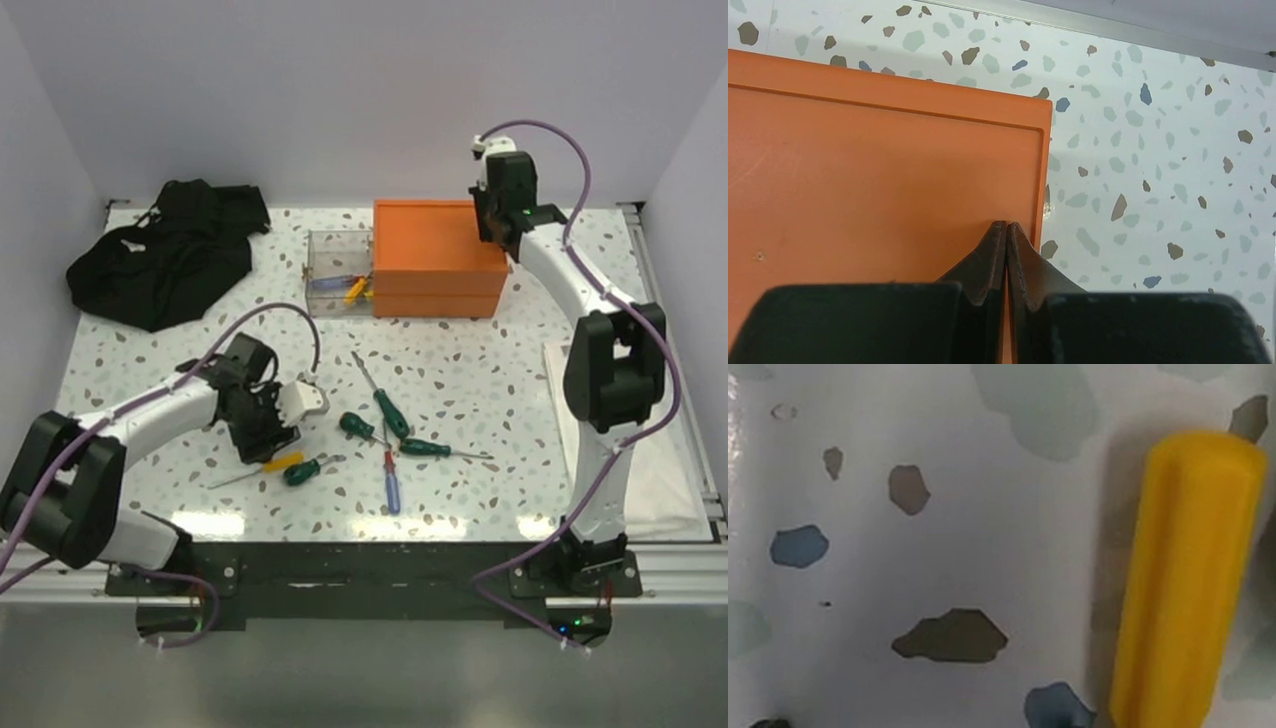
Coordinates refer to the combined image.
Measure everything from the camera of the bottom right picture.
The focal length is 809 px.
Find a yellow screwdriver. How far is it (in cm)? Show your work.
Position in the image: (1185, 600)
Endpoints: (1124, 603), (1232, 624)
Size in pixels = sqrt((1232 - 1124)**2 + (624 - 603)**2) = 110 px
Physical size ~ 1.7 cm
Depth = focal length * physical size / size in pixels = 809 * 1.7 / 110 = 12.5 cm
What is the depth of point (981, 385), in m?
0.122
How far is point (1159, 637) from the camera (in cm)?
12.7
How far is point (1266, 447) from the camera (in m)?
0.127
